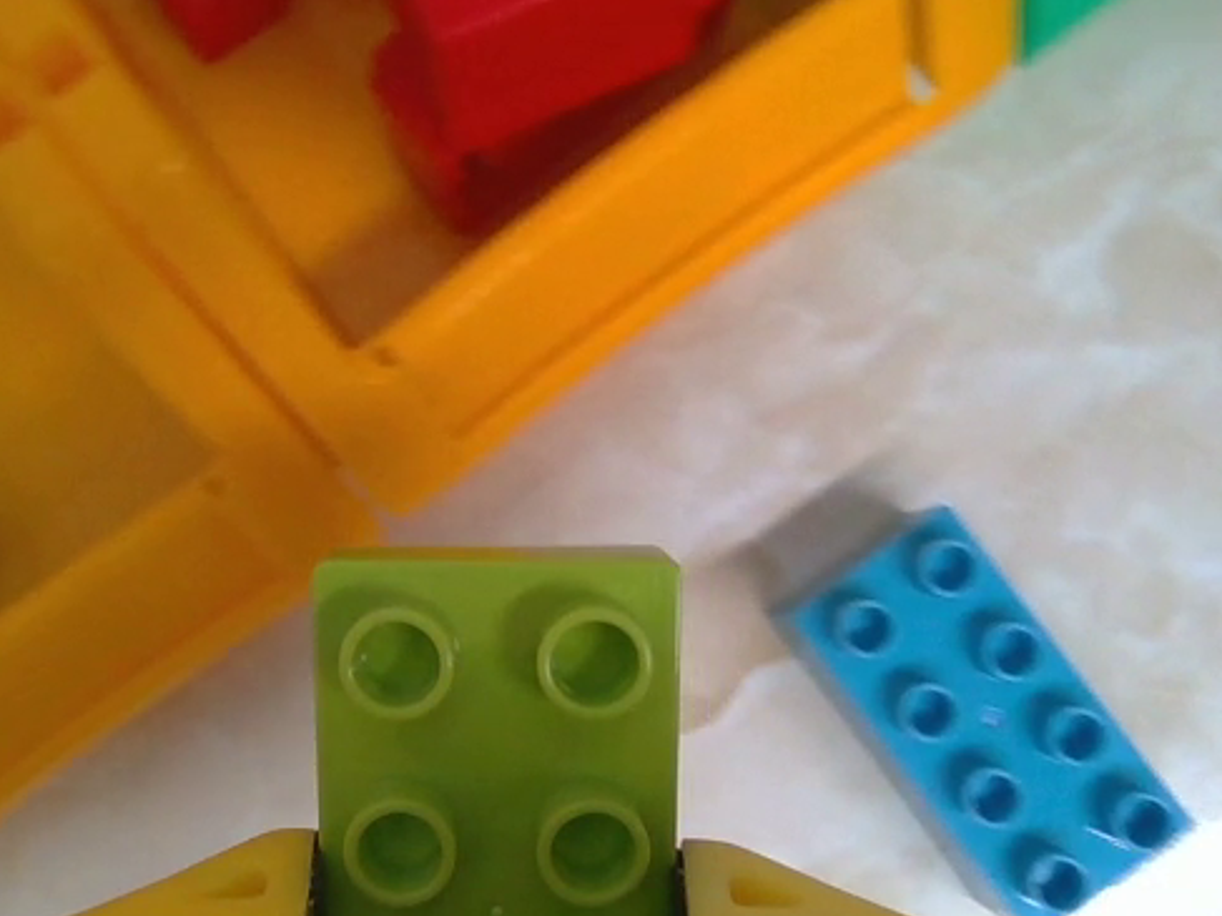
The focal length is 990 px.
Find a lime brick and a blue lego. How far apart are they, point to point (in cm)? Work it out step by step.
Lime brick: pixel (495, 683), depth ≈ 8.2 cm
Blue lego: pixel (974, 713), depth ≈ 15.6 cm
Gap in the image plane ≈ 7.8 cm
Depth gap = 15.6 − 8.2 = 7.4 cm
Total distance = √(gap in the image plane² + depth gap²) = √(7.8² + 7.4²) = 10.8 cm
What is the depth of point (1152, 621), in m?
0.173
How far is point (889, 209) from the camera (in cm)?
18.1
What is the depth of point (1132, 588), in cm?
17.4
